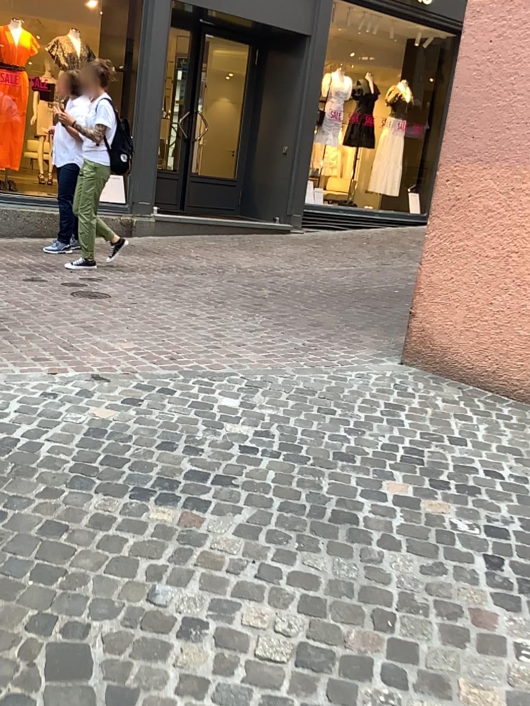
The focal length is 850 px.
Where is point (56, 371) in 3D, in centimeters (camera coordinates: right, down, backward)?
(-98, 9, -400)

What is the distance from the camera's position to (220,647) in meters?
2.14

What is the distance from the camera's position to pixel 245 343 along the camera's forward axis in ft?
15.7

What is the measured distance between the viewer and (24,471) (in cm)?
290

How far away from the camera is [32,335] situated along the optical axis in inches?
180

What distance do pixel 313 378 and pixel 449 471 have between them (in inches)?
43.9

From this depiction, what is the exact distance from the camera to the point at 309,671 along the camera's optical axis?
209 centimetres

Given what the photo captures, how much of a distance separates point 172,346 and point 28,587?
242 centimetres

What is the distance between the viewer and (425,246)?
459 cm

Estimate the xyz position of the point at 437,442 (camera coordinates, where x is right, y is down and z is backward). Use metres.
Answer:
(0.72, 0.38, -3.61)

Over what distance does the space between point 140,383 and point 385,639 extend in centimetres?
204

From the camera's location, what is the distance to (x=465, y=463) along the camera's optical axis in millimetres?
3431

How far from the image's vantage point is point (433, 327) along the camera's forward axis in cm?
460

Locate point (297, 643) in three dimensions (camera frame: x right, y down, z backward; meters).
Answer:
(0.08, 0.76, -2.19)

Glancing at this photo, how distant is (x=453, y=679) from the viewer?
212 cm
